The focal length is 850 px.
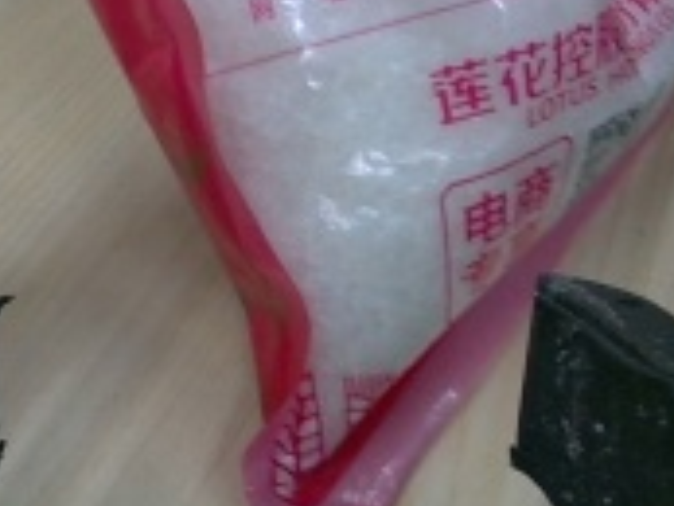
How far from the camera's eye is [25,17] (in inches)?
7.73

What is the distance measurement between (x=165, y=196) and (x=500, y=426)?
7.6 cm

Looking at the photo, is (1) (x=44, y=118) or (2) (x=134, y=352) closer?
(2) (x=134, y=352)

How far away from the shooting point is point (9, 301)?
0.145 m

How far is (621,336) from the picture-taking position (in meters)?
0.082

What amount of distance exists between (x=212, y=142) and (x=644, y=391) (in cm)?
7.1

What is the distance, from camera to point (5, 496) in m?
0.124

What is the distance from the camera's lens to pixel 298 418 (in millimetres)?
126

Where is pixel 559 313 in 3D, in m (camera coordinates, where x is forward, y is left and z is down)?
(0.088, -0.021, 0.006)

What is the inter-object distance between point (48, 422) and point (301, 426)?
42mm

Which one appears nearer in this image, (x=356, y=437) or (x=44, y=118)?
(x=356, y=437)

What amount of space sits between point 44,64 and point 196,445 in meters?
0.101

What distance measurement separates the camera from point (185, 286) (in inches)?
6.04

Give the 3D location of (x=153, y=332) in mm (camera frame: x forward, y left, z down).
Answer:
(146, 32, 14)

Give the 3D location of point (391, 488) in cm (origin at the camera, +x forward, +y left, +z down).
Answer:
(13.2, -0.8, 3.6)

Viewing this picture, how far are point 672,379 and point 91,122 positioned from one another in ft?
0.441

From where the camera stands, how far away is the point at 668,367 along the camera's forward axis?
0.254 ft

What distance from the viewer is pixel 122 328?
0.146 m

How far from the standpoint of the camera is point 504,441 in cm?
14.3
